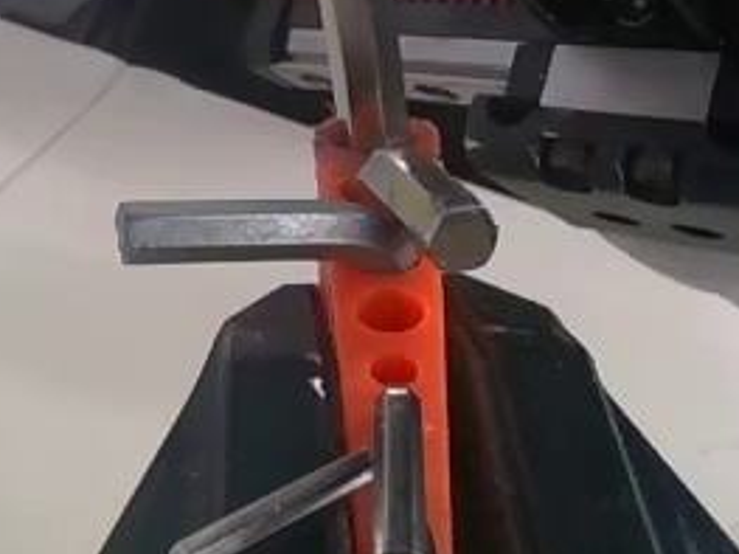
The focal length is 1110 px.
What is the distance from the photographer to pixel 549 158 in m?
0.118

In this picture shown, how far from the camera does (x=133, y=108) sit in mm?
650

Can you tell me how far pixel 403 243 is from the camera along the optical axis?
0.078 metres

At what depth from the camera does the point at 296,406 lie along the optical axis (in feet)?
0.247

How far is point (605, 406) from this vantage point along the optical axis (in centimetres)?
7.7

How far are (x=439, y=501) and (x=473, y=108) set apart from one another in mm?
59

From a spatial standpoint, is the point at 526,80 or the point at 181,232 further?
the point at 526,80

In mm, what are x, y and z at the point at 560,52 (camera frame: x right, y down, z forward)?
(20, -23, 117)

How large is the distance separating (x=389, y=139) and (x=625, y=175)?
42mm

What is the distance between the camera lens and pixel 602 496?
2.72 inches

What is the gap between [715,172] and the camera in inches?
4.33

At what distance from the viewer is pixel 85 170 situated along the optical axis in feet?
1.759

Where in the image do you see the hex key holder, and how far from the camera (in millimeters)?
(389, 479), 68 millimeters

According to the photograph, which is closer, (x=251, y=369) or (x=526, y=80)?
(x=251, y=369)

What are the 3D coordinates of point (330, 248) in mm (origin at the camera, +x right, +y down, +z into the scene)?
(-3, -2, 78)

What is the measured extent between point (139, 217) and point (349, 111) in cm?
1.7
